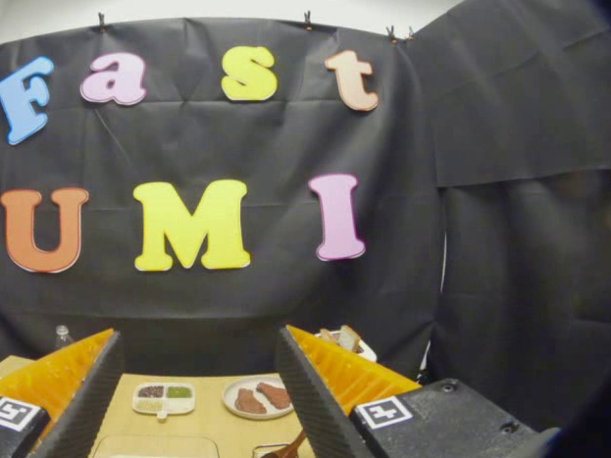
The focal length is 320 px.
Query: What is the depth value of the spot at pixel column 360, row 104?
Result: 113.3 centimeters
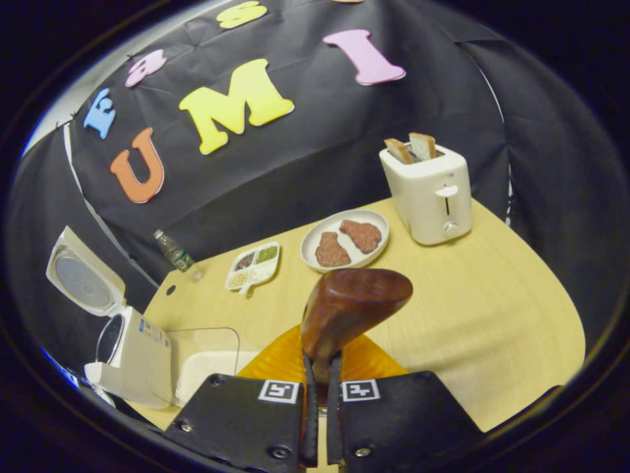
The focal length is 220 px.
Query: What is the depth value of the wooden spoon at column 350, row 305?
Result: 6.6 centimeters
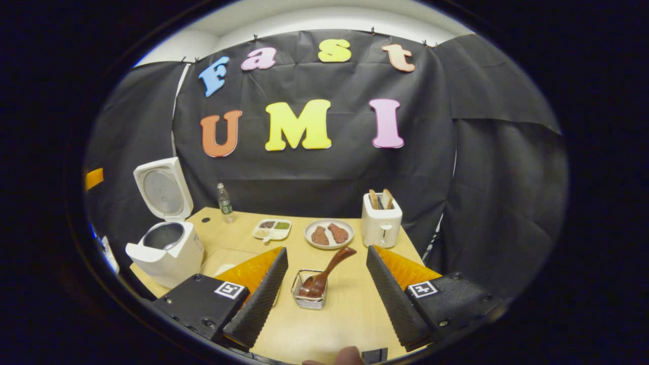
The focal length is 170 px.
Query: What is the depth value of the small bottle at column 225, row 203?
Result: 67.8 centimeters
